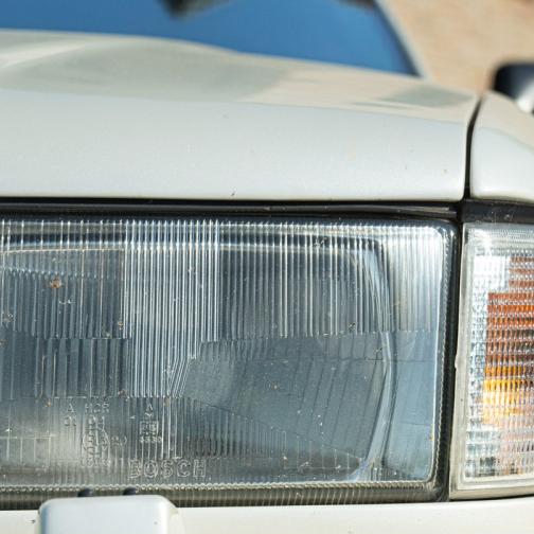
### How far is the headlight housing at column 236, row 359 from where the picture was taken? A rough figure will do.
96 cm

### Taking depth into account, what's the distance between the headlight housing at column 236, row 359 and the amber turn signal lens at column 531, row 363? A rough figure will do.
18 cm

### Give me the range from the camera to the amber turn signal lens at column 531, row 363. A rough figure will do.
97 cm

